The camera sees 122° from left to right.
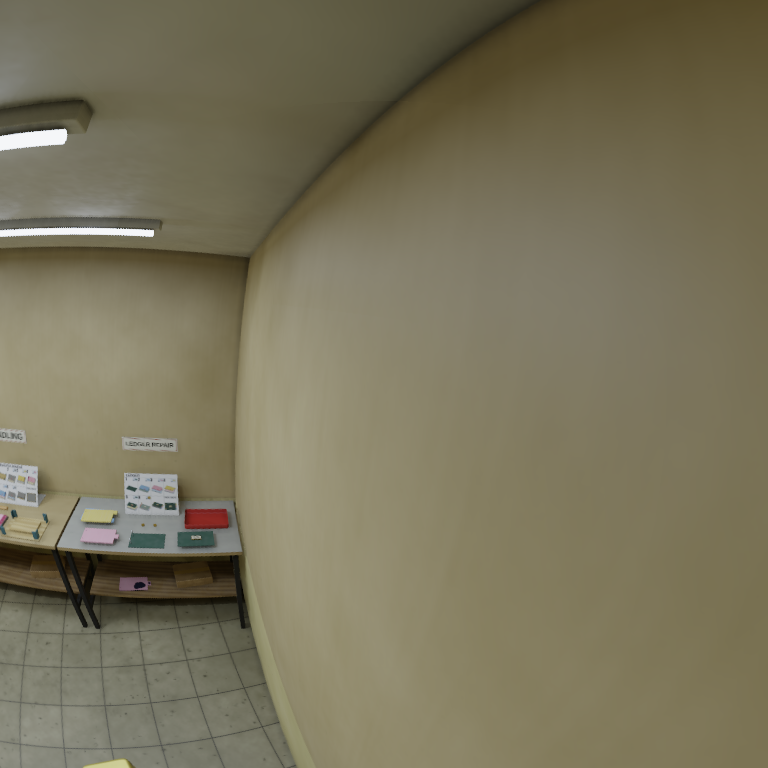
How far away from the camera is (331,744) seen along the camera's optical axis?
56.8cm

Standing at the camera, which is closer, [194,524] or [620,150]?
[620,150]

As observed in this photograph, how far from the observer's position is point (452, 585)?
268 millimetres

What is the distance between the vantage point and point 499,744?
181mm

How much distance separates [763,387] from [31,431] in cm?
324.7

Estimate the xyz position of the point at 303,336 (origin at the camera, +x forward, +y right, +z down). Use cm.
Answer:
(72.6, -16.6, -9.8)

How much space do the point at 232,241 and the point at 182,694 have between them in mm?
2799

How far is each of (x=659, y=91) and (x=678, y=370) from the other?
0.16 metres

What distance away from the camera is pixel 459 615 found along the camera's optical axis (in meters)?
0.26

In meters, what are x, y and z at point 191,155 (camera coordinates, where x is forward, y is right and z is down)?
(0.587, -0.413, -0.490)

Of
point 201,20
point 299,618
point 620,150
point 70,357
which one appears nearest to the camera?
point 620,150

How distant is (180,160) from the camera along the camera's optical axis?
607 mm

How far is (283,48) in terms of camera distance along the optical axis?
0.28 m

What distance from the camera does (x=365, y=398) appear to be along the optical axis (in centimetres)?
43.7

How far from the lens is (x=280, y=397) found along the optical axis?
92.0cm

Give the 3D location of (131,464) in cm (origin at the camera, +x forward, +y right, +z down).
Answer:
(217.6, -187.8, 59.9)

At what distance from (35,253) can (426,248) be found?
111.30 inches

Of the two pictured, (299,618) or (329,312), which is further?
(299,618)

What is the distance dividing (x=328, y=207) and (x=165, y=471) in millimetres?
2483

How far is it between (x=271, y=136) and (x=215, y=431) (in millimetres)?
2314

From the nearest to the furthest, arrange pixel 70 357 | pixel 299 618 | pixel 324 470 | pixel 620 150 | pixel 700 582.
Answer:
1. pixel 700 582
2. pixel 620 150
3. pixel 324 470
4. pixel 299 618
5. pixel 70 357

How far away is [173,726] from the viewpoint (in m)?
1.18

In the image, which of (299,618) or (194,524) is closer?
(299,618)
